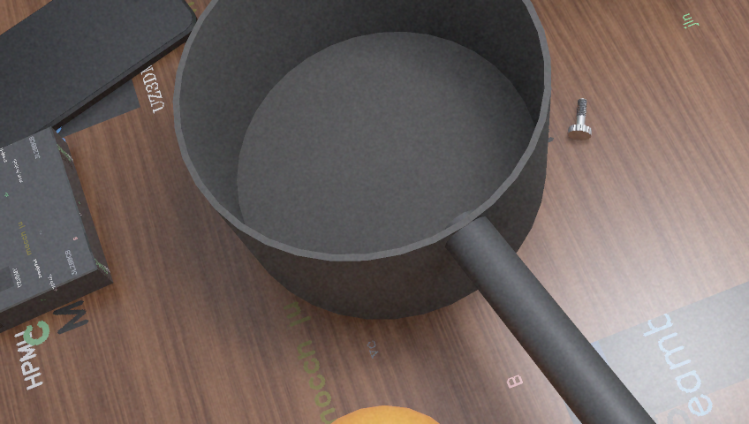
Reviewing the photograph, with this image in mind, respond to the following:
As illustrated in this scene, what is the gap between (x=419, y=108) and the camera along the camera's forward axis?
58.3cm

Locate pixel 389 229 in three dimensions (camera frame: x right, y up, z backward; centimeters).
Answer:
(0.7, -0.9, -56.0)

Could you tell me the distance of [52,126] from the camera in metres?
0.609

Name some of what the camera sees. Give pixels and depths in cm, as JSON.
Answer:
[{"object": "pot", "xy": [388, 162], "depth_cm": 57.4}]

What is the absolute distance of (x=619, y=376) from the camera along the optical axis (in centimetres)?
52.0

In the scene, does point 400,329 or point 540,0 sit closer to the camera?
point 400,329

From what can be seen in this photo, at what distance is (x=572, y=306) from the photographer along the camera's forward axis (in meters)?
0.535

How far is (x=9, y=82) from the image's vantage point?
24.48 inches

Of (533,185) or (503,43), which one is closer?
(533,185)

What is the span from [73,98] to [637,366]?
333 mm

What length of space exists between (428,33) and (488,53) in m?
0.038

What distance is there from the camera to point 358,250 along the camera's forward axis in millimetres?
558

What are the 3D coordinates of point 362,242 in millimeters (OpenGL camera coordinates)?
(-6, -15, -559)

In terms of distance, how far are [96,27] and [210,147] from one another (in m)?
0.137

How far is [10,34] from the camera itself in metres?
0.634

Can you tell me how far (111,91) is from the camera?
61.7 cm

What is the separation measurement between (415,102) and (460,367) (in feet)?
0.472

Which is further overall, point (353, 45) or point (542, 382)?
point (353, 45)
